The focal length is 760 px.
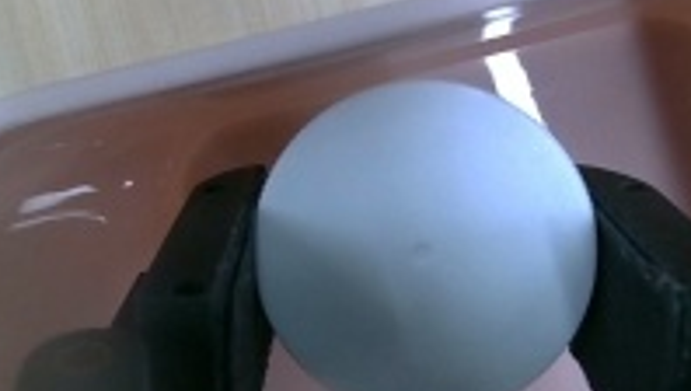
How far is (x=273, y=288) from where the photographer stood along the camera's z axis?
0.088 m

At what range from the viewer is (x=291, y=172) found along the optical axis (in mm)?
88

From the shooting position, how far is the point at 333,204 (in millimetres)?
87

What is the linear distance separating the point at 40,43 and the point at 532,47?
0.127 metres

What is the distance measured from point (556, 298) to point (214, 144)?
0.128m

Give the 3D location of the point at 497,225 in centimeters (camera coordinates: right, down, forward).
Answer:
(1.7, 0.3, 8.6)

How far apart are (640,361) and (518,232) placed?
0.019m

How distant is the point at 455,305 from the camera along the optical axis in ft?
0.280

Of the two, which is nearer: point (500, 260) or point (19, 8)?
point (500, 260)

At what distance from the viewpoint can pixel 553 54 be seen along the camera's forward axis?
19.5 cm

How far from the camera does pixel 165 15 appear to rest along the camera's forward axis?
19.4 cm

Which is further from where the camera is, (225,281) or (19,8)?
(19,8)

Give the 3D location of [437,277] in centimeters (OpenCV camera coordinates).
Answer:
(1.0, 0.9, 8.5)

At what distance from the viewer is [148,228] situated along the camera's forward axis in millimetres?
202

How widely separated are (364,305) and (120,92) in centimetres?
3.5

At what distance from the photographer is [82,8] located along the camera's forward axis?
0.194 metres

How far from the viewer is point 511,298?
0.280ft

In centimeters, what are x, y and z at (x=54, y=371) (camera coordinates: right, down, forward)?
(-2.6, 1.6, 6.7)

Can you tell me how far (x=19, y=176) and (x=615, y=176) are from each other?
0.248 feet

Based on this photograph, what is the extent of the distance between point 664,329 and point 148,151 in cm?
15.0
